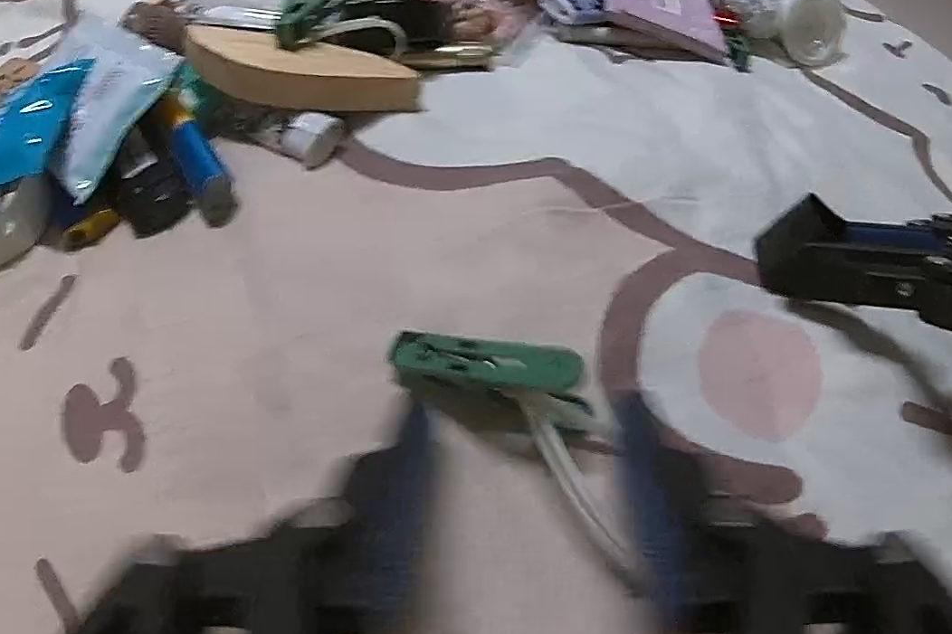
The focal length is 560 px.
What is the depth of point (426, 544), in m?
0.112
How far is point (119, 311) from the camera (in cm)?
13.9
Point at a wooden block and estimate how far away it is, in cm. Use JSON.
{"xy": [323, 77], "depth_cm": 18.0}
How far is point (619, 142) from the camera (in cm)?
20.6
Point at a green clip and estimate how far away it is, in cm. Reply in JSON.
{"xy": [418, 354], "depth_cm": 13.2}
